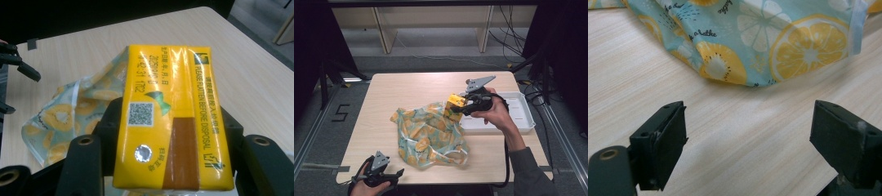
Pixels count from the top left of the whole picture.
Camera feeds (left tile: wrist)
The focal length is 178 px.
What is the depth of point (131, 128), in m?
0.073
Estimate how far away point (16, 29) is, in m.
0.588
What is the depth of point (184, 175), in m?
0.065
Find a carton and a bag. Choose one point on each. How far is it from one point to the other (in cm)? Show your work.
Carton: at (172, 122), depth ≈ 7.4 cm
Bag: at (61, 122), depth ≈ 24.7 cm
Offset in the image plane ≈ 13.0 cm
Depth offset = 24.7 − 7.4 = 17.3 cm
Distance = √(offset in the image plane² + depth offset²) = √(13.0² + 17.3²) = 21.6 cm
